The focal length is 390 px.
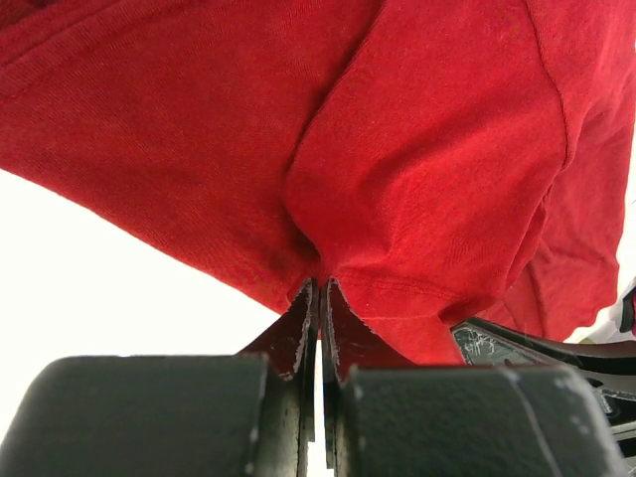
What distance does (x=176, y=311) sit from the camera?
16.6 centimetres

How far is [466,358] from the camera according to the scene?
0.835ft

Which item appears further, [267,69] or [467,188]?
[467,188]

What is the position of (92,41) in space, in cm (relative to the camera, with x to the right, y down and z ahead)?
(-5.5, -4.7, 9.1)

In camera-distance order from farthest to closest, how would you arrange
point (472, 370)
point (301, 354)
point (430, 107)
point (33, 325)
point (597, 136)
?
point (597, 136), point (430, 107), point (33, 325), point (301, 354), point (472, 370)

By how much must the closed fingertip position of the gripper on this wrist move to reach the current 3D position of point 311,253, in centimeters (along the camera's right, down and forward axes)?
(-0.4, -1.2, 3.0)

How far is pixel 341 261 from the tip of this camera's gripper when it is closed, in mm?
32

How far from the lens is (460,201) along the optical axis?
0.208 meters

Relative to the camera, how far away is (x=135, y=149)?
115 millimetres

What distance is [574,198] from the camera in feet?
0.954

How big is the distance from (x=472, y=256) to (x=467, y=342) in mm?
60

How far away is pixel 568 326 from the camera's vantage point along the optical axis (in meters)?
0.490

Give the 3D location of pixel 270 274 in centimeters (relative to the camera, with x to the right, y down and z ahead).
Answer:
(-2.3, 1.5, 17.4)

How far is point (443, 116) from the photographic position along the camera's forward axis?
166 mm

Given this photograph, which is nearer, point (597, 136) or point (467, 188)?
point (467, 188)

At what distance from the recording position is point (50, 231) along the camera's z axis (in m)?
0.122

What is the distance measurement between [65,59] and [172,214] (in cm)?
5.5

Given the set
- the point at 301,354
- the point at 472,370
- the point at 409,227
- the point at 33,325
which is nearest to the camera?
the point at 472,370

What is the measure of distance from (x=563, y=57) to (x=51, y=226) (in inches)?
8.23

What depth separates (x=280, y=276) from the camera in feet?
0.585

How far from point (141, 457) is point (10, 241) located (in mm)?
122

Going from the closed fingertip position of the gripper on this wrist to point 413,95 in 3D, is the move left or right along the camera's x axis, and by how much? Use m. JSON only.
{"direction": "right", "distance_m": 0.037}

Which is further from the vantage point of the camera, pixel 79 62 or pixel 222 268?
pixel 222 268

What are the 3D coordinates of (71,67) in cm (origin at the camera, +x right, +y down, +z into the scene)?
(-6.0, -4.1, 9.1)

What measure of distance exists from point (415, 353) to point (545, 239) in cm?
13.7

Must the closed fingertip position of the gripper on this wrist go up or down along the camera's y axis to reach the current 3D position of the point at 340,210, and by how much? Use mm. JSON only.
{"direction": "up", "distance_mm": 31}

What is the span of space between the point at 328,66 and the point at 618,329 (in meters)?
0.846
